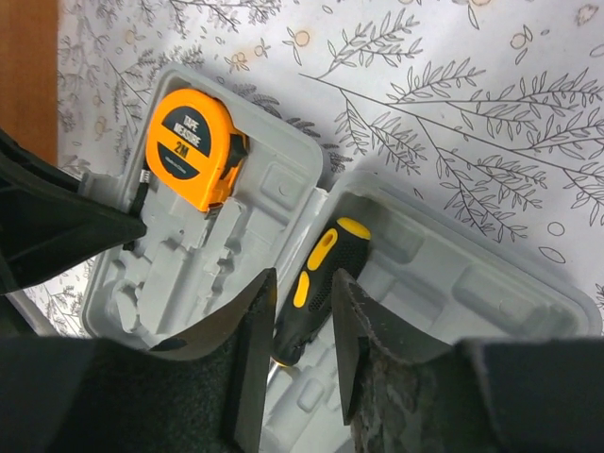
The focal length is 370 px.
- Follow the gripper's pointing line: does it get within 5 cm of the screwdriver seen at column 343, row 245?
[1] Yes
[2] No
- [1]
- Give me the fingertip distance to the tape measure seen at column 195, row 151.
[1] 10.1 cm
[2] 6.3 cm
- [1]
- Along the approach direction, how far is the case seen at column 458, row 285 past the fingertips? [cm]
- 0.7 cm
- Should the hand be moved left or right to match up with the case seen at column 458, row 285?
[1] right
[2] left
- [1]
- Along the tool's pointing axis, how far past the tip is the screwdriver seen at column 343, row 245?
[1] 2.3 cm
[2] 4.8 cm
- [1]
